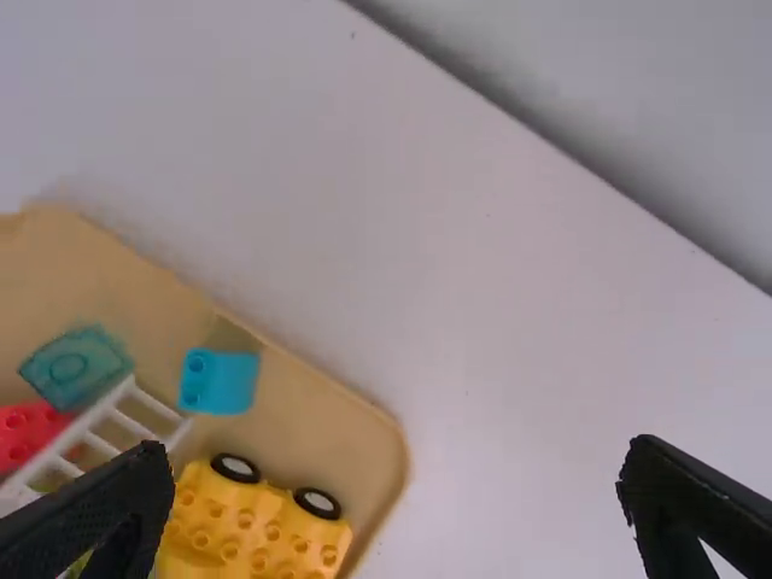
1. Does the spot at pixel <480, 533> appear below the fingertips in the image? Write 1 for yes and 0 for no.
1
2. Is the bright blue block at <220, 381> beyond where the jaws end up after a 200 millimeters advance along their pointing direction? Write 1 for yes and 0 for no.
0
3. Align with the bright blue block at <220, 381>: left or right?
Left
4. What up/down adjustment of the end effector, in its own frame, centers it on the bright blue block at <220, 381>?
Down: 77 millimeters
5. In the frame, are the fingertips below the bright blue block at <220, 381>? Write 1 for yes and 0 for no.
1
